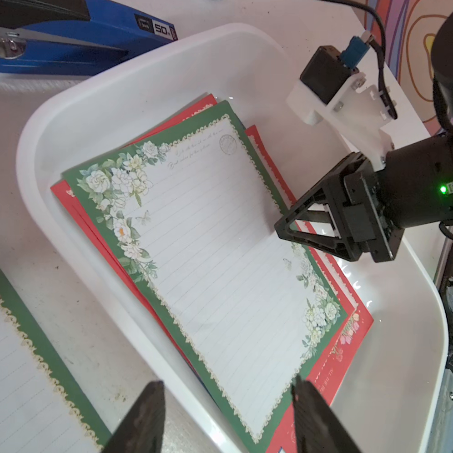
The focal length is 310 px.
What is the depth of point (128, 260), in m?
0.231
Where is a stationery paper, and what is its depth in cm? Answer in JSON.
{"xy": [182, 201], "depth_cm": 26.8}
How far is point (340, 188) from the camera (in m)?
0.233
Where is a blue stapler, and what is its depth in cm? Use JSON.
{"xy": [42, 29], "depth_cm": 20.6}
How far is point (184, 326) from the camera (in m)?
0.242
